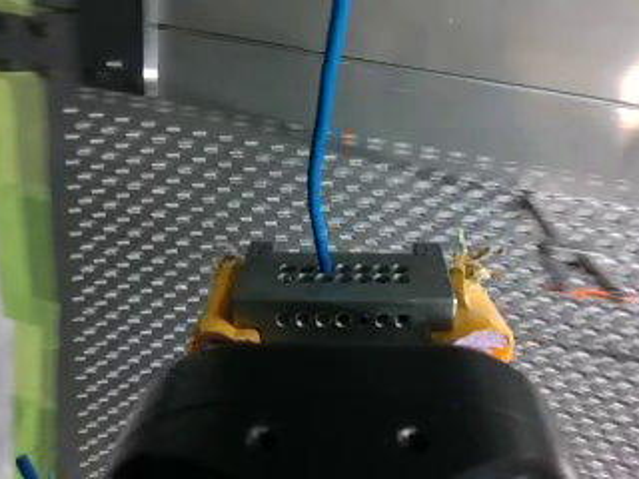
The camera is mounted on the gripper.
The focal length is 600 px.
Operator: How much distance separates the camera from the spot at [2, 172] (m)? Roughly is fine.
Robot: The spot at [2, 172] sits about 0.53 metres away.
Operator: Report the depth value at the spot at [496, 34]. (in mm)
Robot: It's roughly 427 millimetres from the lens.
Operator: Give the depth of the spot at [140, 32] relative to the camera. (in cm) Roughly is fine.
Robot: Close to 46 centimetres.
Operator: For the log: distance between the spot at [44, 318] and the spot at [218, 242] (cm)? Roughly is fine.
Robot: I'd say 19 centimetres.
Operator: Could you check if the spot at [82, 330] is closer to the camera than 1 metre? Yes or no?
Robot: yes
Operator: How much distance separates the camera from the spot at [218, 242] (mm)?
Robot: Its depth is about 511 millimetres.
